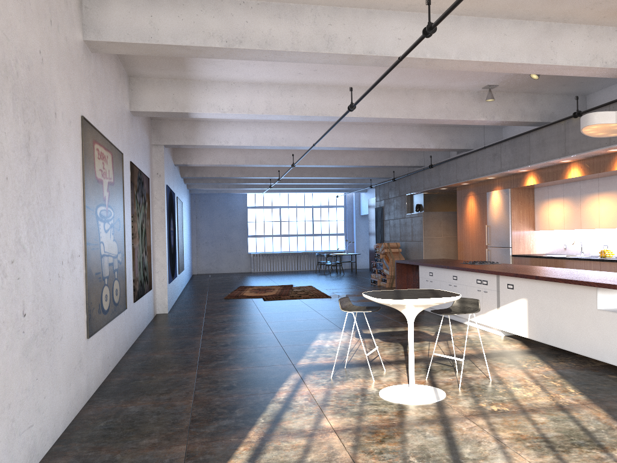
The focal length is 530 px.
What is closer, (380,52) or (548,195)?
(380,52)

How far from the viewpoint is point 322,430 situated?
412cm

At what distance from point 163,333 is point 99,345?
10.00ft

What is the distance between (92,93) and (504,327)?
237 inches

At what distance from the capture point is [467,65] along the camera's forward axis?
6.24 m

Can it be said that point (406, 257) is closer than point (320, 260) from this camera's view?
Yes

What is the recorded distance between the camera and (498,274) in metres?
7.48

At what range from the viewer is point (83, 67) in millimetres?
5177

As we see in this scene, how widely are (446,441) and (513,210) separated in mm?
8241

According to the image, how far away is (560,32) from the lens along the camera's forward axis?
631 cm

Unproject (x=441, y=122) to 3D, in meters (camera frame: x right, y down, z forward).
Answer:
(1.93, -2.12, 9.38)

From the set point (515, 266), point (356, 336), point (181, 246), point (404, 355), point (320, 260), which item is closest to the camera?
point (404, 355)

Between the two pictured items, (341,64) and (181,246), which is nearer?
(341,64)

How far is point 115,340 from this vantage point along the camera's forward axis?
21.3 ft

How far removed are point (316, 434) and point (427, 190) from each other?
1102 cm

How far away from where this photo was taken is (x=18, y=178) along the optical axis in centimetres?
338

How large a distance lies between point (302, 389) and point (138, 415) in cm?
154

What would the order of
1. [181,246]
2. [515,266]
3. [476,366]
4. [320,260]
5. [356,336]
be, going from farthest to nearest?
[320,260] → [181,246] → [515,266] → [356,336] → [476,366]

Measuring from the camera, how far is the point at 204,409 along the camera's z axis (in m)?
4.70

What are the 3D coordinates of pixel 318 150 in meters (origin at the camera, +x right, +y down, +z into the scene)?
(-0.35, -2.53, 14.54)

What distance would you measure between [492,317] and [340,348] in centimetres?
242

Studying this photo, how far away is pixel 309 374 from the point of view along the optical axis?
19.2 ft

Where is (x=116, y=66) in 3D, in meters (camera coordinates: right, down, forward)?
(-2.82, -2.32, 7.00)
